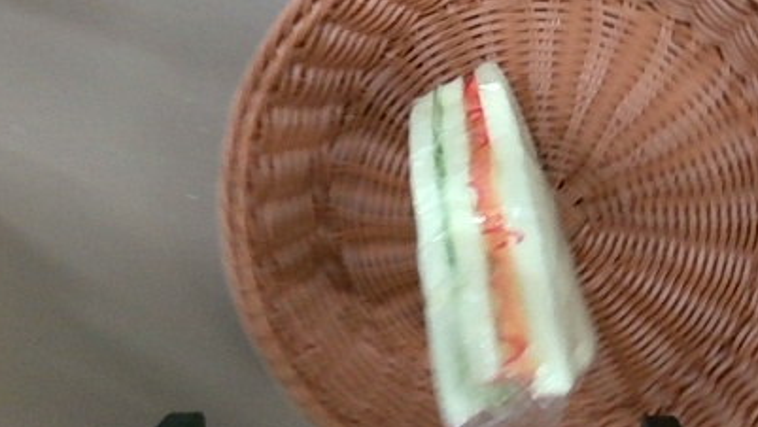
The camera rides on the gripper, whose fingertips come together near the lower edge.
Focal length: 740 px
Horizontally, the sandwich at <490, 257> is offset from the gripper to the right.
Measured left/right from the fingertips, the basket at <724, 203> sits 12.5 cm to the right.
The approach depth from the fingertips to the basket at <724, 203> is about 18.1 cm.
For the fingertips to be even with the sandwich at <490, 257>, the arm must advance 11.6 cm.
